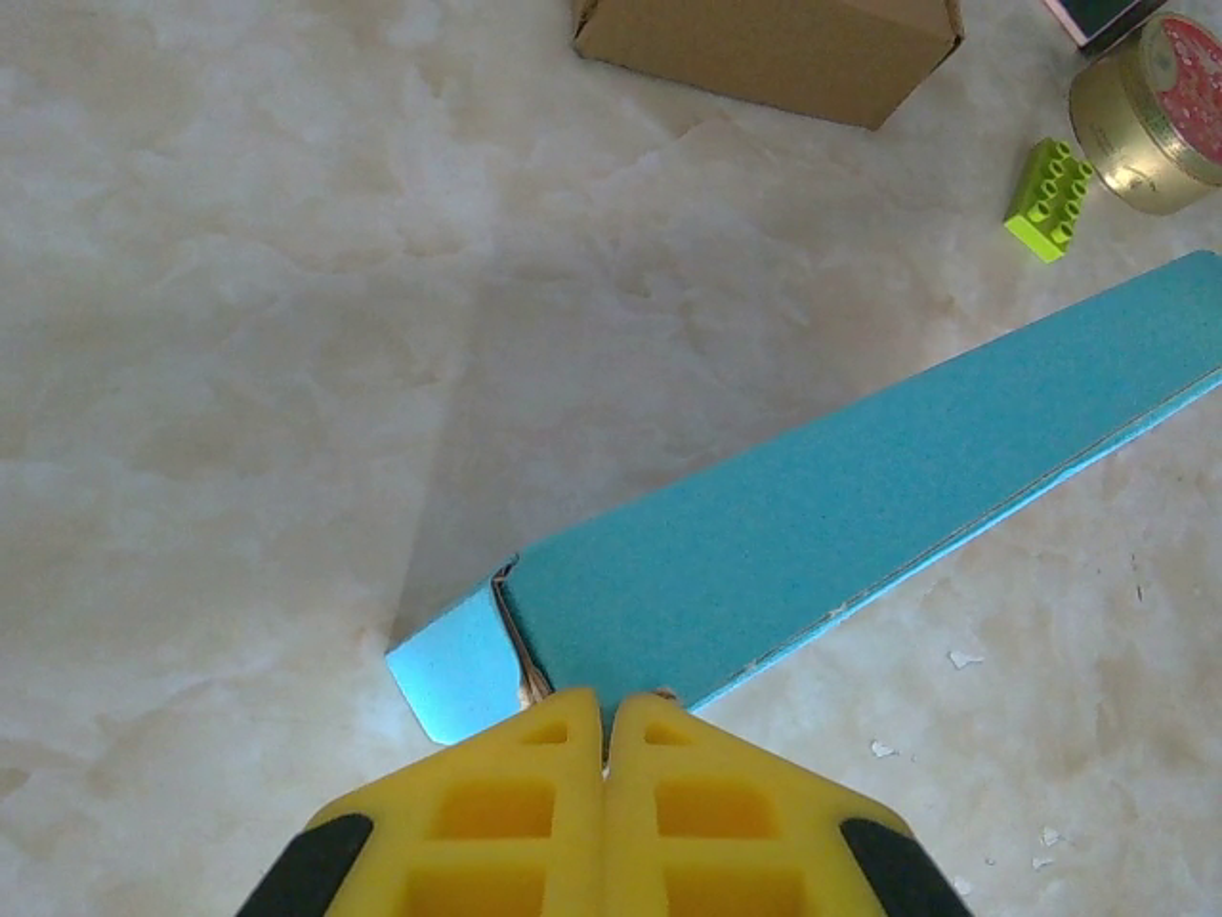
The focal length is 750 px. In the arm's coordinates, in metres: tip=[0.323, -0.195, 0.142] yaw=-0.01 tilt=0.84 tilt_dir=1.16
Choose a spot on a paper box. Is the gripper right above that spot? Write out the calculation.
Paper box: at (841, 516)
Going straight down, the gripper lands at: (427, 717)
Offset right in the picture ≈ 0.043 m
Offset up in the picture ≈ 0.032 m
Picture right, in the arm's axes = (cos(yaw), sin(yaw)) = (cos(-0.01), sin(-0.01)) = (1.000, -0.010)
Picture up, in the arm's axes = (-sin(yaw), cos(yaw)) = (0.010, 1.000)
Move = offset right × picture right + offset up × picture up = 0.043 × (1.000, -0.010) + 0.032 × (0.010, 1.000) = (0.043, 0.032) m
Target = tip + move = (0.323, -0.195) + (0.043, 0.032) = (0.366, -0.163) m
Length of the move = √(0.043² + 0.032²) = 0.054 m
Lined up (within 0.02 m)? 0.054 ≥ 0.02, so no
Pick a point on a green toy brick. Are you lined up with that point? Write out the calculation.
Green toy brick: at (1049, 199)
Going straight down, the gripper lands at: (427, 717)
Offset right in the picture ≈ 0.282 m
Offset up in the picture ≈ 0.236 m
Picture right, in the arm's axes = (cos(yaw), sin(yaw)) = (cos(-0.01), sin(-0.01)) = (1.000, -0.010)
Picture up, in the arm's axes = (-sin(yaw), cos(yaw)) = (0.010, 1.000)
Move = offset right × picture right + offset up × picture up = 0.282 × (1.000, -0.010) + 0.236 × (0.010, 1.000) = (0.284, 0.233) m
Target = tip + move = (0.323, -0.195) + (0.284, 0.233) = (0.607, 0.038) m
Length of the move = √(0.284² + 0.233²) = 0.367 m
Lined up (within 0.02 m)? 0.367 ≥ 0.02, so no
